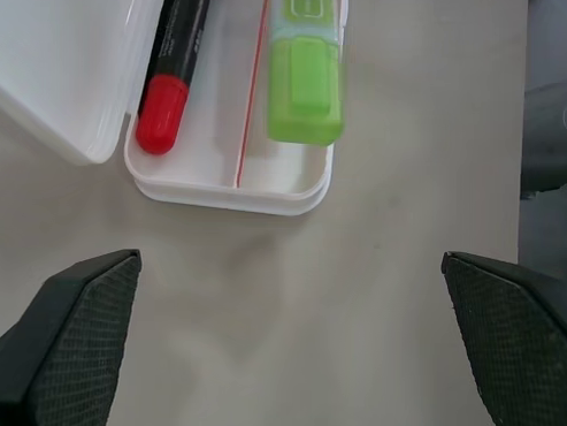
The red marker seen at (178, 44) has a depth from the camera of 193 millimetres.
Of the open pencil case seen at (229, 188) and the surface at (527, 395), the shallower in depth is the surface at (527, 395).
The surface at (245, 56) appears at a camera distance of 218 millimetres.
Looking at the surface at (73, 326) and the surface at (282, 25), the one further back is the surface at (282, 25).
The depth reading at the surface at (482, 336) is 87 millimetres.
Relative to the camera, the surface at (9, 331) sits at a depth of 63 millimetres.
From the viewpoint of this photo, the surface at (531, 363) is 71 millimetres away.
